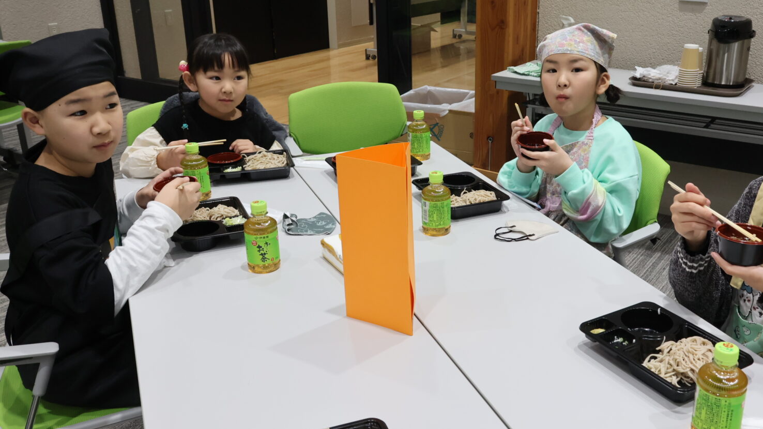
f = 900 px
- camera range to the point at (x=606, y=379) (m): 1.27
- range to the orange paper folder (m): 1.36
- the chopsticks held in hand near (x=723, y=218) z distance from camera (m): 1.33
